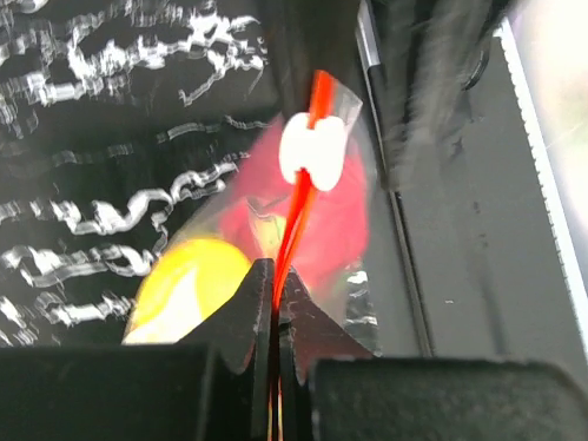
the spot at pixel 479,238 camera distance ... 375 millimeters.
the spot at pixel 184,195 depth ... 379 millimeters.
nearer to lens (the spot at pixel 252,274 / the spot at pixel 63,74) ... The spot at pixel 252,274.
